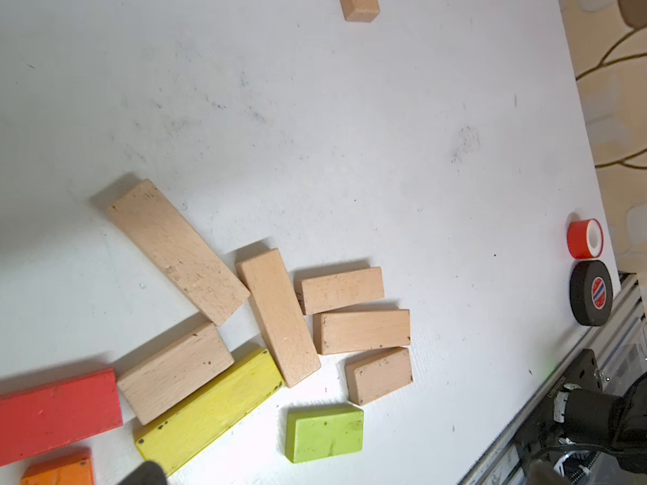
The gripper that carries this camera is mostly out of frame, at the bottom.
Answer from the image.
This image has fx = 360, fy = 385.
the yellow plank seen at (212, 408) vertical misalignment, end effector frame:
down by 0.082 meters
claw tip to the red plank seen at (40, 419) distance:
0.174 meters
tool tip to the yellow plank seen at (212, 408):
0.157 meters
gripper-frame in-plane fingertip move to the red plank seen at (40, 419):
left by 0.152 meters and down by 0.052 meters
